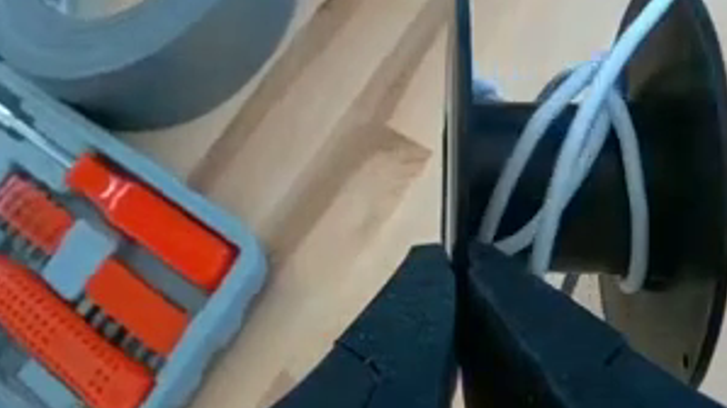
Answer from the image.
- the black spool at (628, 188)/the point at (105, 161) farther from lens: The point at (105, 161).
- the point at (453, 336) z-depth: 8cm.
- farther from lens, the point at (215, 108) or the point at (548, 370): The point at (215, 108).
